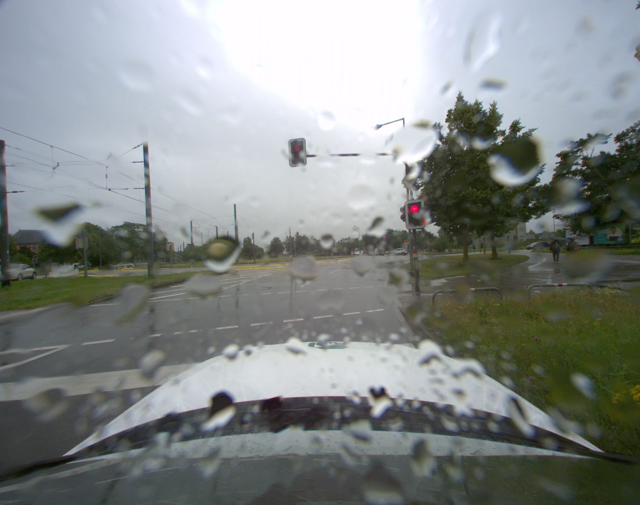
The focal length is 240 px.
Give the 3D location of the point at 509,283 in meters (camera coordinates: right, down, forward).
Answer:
(6.58, 1.16, 8.53)

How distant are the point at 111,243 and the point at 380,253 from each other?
265ft

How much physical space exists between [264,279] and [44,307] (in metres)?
8.13

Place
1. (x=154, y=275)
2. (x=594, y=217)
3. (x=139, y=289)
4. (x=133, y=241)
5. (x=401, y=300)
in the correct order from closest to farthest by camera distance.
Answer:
(x=401, y=300) < (x=139, y=289) < (x=154, y=275) < (x=594, y=217) < (x=133, y=241)

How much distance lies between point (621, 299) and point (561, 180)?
151 ft

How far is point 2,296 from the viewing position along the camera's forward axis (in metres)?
10.8

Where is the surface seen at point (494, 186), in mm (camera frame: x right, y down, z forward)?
(10577, -3946, 14891)

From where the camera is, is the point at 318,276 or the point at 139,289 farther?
the point at 318,276

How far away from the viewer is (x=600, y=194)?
32212 millimetres

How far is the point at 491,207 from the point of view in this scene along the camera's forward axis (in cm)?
1425

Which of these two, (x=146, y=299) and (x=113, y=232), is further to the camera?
(x=113, y=232)

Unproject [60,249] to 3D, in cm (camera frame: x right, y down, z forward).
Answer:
(-5667, -40, 5138)

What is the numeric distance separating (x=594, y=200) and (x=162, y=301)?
2004 inches

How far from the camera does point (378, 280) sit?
1212cm

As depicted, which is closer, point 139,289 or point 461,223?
point 139,289

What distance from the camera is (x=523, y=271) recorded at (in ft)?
40.4

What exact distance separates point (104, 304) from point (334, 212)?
130 feet

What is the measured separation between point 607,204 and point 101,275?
62.4 meters

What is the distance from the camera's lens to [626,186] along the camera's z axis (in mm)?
30541

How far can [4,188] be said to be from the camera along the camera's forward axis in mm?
14247

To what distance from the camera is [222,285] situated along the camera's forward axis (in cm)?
1123

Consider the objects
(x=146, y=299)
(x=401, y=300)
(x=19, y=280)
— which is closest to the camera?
(x=401, y=300)

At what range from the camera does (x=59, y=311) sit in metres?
6.71
